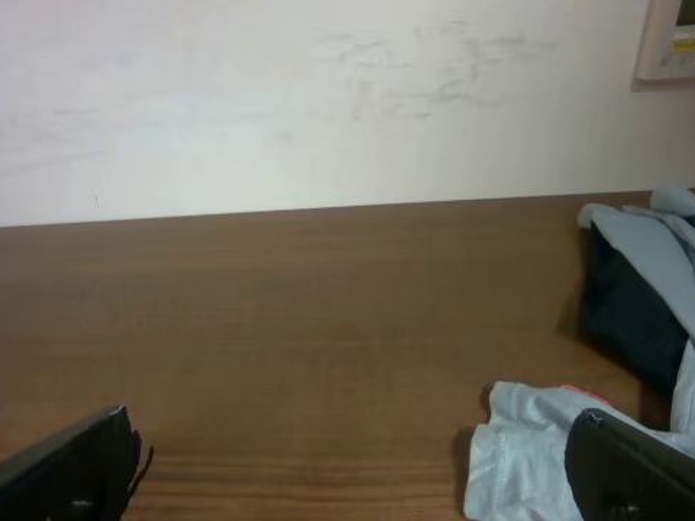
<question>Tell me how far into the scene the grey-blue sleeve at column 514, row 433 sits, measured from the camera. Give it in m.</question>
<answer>The depth is 0.261 m.</answer>
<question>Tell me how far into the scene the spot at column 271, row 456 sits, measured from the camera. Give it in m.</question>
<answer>The depth is 0.292 m.</answer>
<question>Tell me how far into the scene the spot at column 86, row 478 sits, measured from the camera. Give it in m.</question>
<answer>The depth is 0.079 m.</answer>
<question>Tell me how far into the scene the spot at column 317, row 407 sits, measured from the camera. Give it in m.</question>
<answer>The depth is 0.324 m.</answer>
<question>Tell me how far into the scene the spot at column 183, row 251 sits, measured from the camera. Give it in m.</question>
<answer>The depth is 0.547 m.</answer>
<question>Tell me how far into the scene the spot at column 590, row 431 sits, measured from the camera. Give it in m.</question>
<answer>The depth is 0.087 m.</answer>
